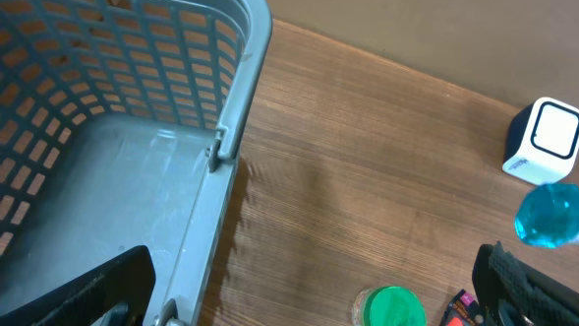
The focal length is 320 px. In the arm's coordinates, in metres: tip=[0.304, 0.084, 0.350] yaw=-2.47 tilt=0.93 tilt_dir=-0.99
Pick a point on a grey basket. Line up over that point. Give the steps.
Grey basket: at (134, 45)
Going straight down, the gripper lands at: (277, 298)
Error right in the picture ≈ -0.170 m
Error up in the picture ≈ 0.235 m
Picture right, in the arm's axes = (cos(yaw), sin(yaw)) = (cos(-2.47), sin(-2.47)) = (-0.783, -0.622)
Picture up, in the arm's axes = (-sin(yaw), cos(yaw)) = (0.622, -0.783)
Move = error right × picture right + error up × picture up = -0.170 × (-0.783, -0.622) + 0.235 × (0.622, -0.783) = (0.279, -0.078) m
New position = tip + move = (0.304, 0.084) + (0.279, -0.078) = (0.583, 0.006) m
Length of the move = √(0.279² + (-0.078)²) = 0.290 m
Lined up before moving (within 0.02 m)? 0.290 ≥ 0.02, so no
